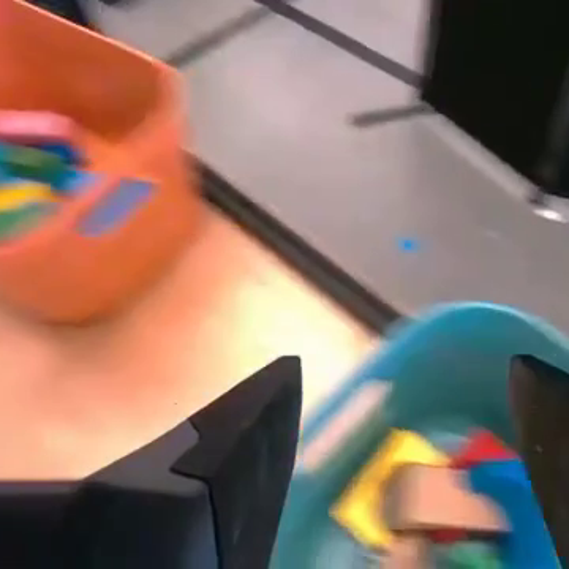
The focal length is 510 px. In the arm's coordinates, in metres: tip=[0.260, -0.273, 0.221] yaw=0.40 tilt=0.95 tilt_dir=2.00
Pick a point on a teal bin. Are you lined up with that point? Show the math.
Teal bin: at (443, 357)
Where the gripper would land if it went straight down: (395, 525)
Error right in the picture ≈ 0.026 m
Error up in the picture ≈ 0.072 m
Picture right, in the arm's axes = (cos(yaw), sin(yaw)) = (cos(0.40), sin(0.40)) = (0.921, 0.389)
Picture up, in the arm's axes = (-sin(yaw), cos(yaw)) = (-0.389, 0.921)
Move = error right * picture right + error up * picture up = 0.026 * (0.921, 0.389) + 0.072 * (-0.389, 0.921) = (-0.004, 0.076) m
New position = tip + move = (0.260, -0.273) + (-0.004, 0.076) = (0.256, -0.197) m
Distance to move = sqrt((-0.004)^2 + 0.076^2) = 0.076 m
Lined up (within 0.02 m)? 0.076 >= 0.02, so no
